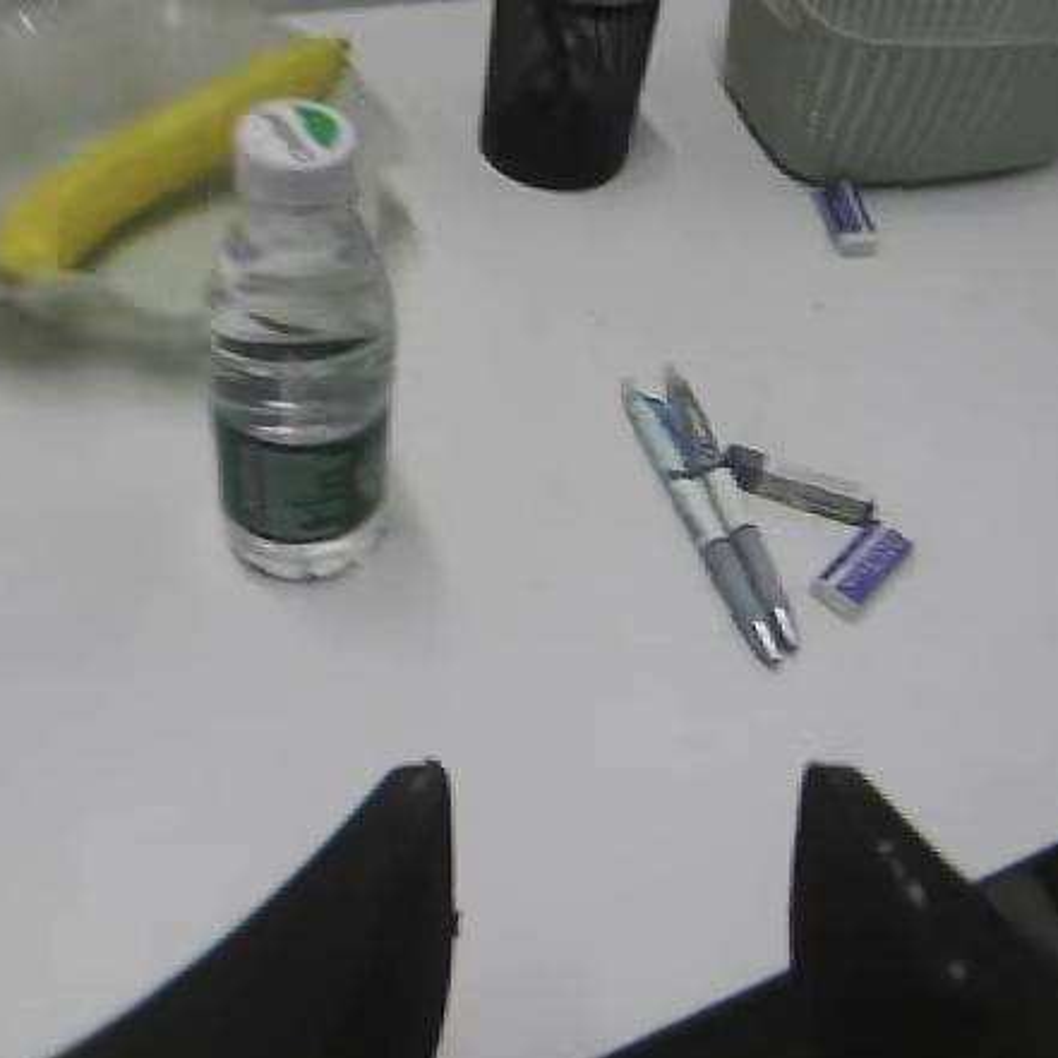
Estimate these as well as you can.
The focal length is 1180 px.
Test: the bottle at (303, 337) width greater than 2cm? Answer yes or no.
Yes
Of the curved yellow banana at (176, 145) and the bottle at (303, 337), which one is farther from the camera? Reply in plain English.
Between the bottle at (303, 337) and the curved yellow banana at (176, 145), the greater distance from the camera belongs to the curved yellow banana.
Estimate depth: the blue-and-white eraser at (879, 550). Reply in plain English.
Relative to the camera, the blue-and-white eraser at (879, 550) sits at a depth of 46.4cm.
